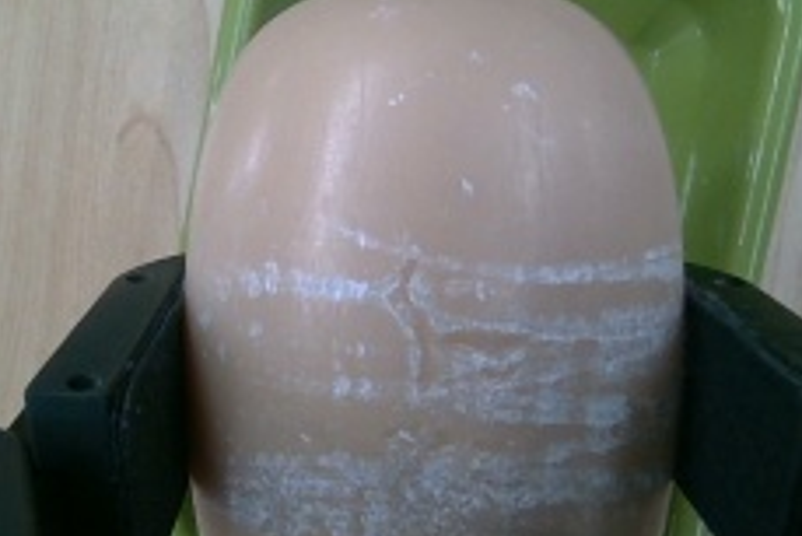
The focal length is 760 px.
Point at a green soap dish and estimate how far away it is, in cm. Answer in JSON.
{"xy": [726, 22], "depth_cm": 12.0}
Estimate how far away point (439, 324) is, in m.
0.070
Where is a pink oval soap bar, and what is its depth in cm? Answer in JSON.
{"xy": [429, 355], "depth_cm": 7.1}
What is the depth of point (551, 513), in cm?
7.4
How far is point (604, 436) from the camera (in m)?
0.074
